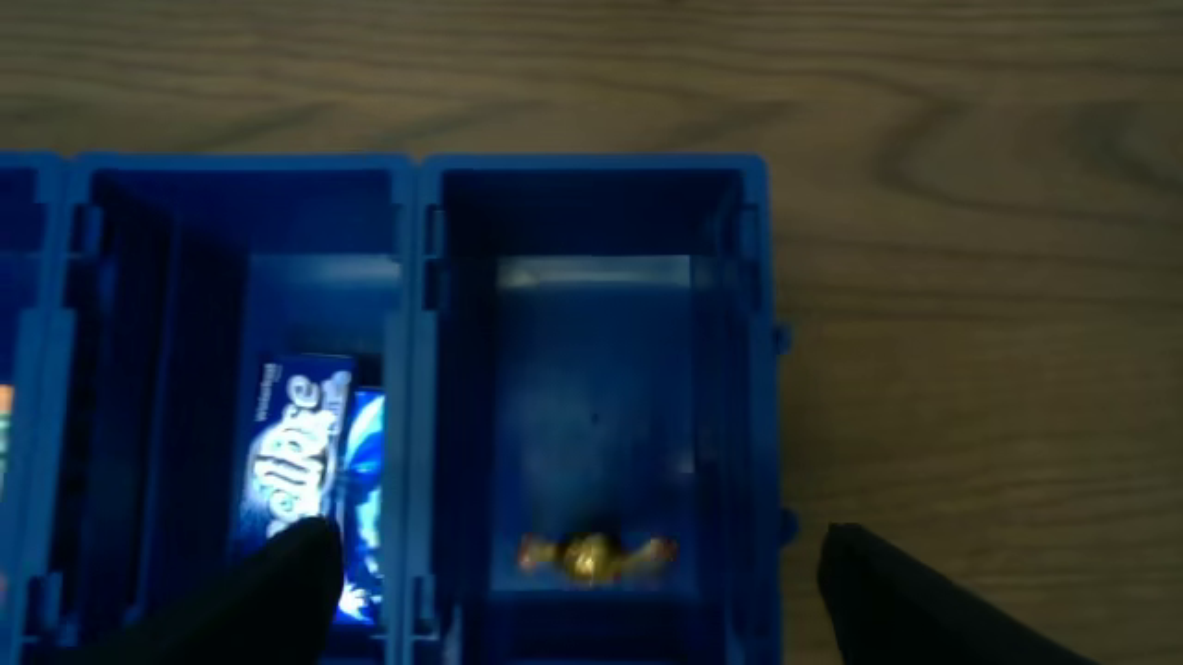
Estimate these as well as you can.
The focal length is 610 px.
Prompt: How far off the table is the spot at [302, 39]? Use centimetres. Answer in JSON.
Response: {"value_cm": 0.0}

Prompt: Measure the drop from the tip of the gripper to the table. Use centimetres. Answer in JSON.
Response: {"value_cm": 14.5}

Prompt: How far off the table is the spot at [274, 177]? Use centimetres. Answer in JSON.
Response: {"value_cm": 7.2}

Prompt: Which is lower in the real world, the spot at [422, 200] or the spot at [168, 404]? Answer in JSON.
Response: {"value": "spot at [168, 404]"}

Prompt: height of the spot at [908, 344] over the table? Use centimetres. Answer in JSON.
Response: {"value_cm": 0.0}

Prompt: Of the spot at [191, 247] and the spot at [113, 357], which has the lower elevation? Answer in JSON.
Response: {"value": "spot at [191, 247]"}

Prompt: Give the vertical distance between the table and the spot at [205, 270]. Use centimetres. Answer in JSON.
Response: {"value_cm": 2.9}

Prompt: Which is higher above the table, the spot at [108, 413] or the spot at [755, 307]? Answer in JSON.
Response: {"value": "spot at [755, 307]"}

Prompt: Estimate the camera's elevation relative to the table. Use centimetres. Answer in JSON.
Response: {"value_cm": 24.8}

